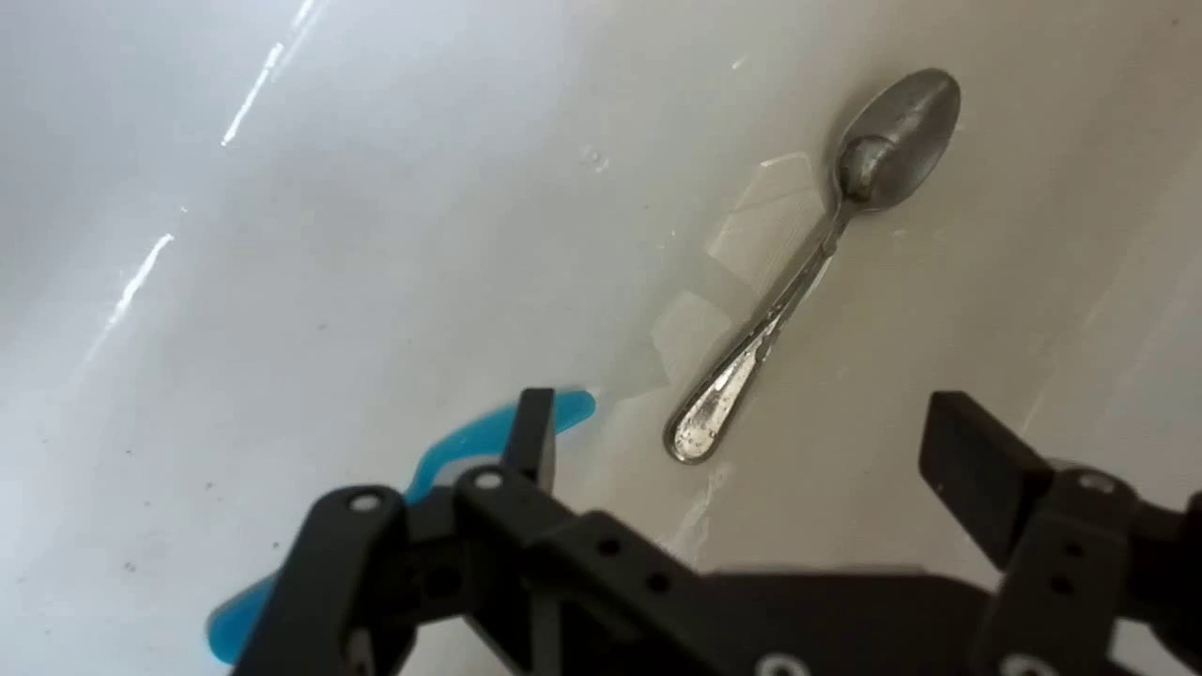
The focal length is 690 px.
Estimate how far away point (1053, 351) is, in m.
0.325
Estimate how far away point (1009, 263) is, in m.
0.319
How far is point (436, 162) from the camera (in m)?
0.270
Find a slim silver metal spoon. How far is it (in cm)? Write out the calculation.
Pixel: (798, 285)
Opposite edges: (663, 440), (947, 73)
Span in pixels = √((947 − 663)² + (440 − 73)²) = 464 px
Real span ≈ 19.2 cm
Depth = focal length × real span / span in pixels = 690 × 19.2 / 464 = 28.6 cm
